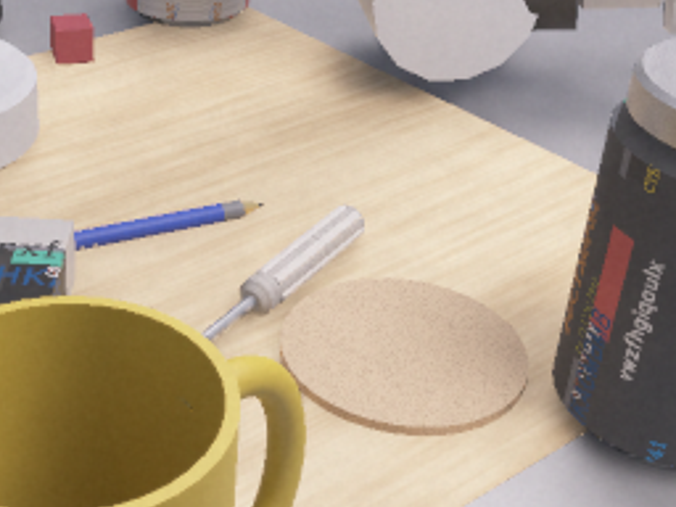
**How far away does the pen at <162, 223> sit from the point where this was shot? Answer in a sentence.**
From the lens, the pen at <162, 223> is about 19.9 inches away.

**Hey, which is nearer the camera, the spot at pixel <56, 497> or the coaster at <405, 357>? Answer in a sentence.**
Checking the spot at pixel <56, 497> against the coaster at <405, 357>, the one with less depth is the spot at pixel <56, 497>.

**Which has the lower depth value, the spot at pixel <67, 69> or the spot at pixel <167, 273>? Answer in a sentence.**
The nearer to the camera, of the spot at pixel <67, 69> and the spot at pixel <167, 273>, is the spot at pixel <167, 273>.

